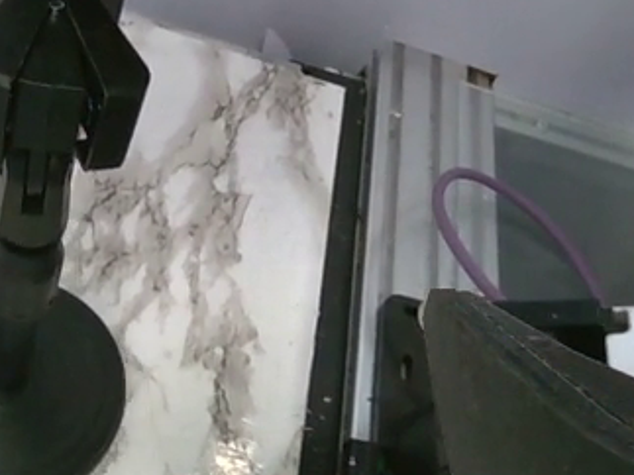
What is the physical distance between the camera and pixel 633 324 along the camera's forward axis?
29.8 centimetres

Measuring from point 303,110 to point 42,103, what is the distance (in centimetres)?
36.0

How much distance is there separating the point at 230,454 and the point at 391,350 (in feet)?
0.361

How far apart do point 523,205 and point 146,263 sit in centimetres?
25.9

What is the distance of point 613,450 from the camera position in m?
0.083

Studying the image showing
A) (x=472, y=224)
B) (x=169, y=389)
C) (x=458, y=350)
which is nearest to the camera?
(x=458, y=350)

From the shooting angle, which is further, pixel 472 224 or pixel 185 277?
pixel 472 224

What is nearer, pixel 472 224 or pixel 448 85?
pixel 472 224

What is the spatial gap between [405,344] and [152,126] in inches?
7.79

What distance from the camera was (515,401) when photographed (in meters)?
0.110

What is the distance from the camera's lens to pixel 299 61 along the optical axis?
58.0 centimetres

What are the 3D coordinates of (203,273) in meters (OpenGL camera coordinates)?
(-0.064, -0.020, -0.427)

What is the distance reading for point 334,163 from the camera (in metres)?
0.499

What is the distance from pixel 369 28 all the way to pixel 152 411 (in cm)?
31.8

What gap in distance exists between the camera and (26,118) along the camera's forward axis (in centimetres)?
16.2

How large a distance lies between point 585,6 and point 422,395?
28.9cm

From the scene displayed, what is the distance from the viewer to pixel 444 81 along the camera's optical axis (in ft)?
1.867

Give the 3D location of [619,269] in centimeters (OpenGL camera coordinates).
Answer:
(20.3, -2.1, -54.0)

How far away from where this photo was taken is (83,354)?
1.201ft

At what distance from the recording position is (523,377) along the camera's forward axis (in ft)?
0.353

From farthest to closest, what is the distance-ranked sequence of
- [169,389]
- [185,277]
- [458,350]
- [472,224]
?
[472,224], [185,277], [169,389], [458,350]

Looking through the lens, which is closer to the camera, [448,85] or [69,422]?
[69,422]

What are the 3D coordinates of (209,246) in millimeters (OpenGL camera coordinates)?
(-62, -5, -437)
